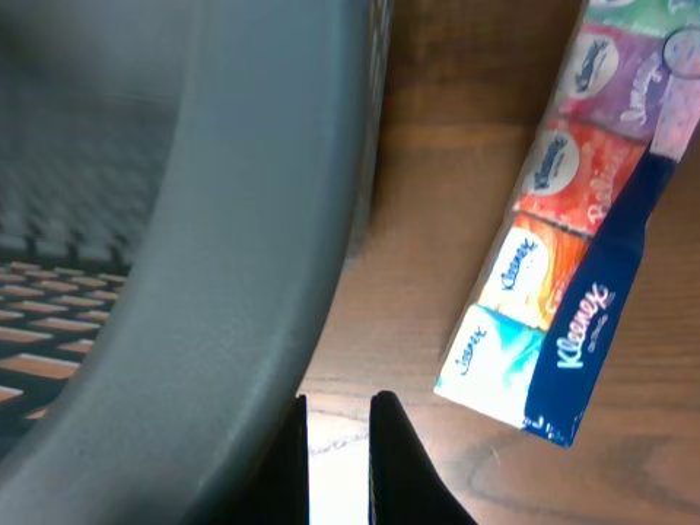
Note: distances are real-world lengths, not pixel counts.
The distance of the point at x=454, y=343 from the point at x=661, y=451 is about 15 cm.
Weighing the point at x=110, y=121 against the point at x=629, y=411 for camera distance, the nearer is the point at x=629, y=411.
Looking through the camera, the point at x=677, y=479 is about 28 cm away.
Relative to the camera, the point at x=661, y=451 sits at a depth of 28 cm.
